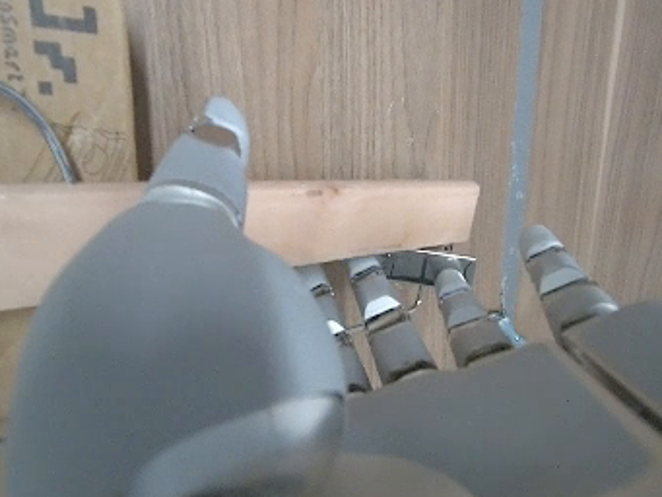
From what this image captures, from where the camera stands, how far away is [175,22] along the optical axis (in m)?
0.19

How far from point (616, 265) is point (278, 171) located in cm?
33.6

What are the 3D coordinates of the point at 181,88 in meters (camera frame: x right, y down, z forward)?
(-0.067, -0.066, 0.193)

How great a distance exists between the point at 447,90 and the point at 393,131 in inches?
1.79

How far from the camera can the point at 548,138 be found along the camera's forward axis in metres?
0.32

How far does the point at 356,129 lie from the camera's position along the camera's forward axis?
0.788 feet

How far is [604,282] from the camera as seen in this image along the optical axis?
393 mm

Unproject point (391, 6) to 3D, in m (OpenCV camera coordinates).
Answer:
(0.032, -0.119, 0.238)

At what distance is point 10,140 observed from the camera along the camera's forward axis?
4.56 inches

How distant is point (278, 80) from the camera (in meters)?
0.21

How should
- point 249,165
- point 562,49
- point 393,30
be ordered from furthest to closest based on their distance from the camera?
point 562,49
point 393,30
point 249,165

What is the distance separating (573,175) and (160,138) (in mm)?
304

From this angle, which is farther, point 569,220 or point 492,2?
point 569,220

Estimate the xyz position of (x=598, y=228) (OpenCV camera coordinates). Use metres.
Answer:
(0.225, -0.015, 0.372)

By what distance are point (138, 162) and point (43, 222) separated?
0.309 feet

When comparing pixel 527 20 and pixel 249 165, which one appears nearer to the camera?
pixel 249 165

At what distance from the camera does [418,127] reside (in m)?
0.26

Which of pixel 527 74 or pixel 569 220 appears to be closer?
pixel 527 74

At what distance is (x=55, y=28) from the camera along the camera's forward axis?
0.12 metres

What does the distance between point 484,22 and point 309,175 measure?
145 millimetres

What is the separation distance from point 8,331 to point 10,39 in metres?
0.07

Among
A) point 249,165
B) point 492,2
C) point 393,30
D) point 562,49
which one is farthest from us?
point 562,49

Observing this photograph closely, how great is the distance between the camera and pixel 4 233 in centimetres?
9.8
